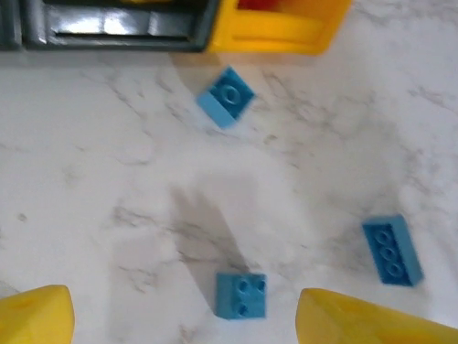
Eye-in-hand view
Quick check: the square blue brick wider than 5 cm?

No

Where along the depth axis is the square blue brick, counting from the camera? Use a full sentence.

The square blue brick appears at a camera distance of 24.8 cm.

